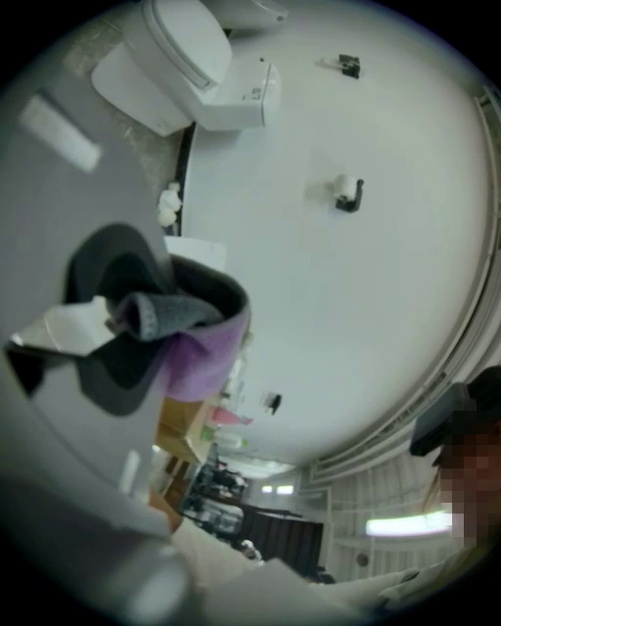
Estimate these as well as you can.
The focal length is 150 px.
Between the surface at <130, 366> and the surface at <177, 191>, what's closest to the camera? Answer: surface at <130, 366>
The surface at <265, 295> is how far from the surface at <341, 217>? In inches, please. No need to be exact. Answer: 25
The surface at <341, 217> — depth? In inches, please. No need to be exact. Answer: 25
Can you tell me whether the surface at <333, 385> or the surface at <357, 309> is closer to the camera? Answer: surface at <357, 309>
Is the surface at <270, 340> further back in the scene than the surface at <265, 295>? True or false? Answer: True.
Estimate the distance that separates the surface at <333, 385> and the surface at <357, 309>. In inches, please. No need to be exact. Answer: 30
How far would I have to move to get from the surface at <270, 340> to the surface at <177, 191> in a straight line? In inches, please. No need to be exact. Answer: 48
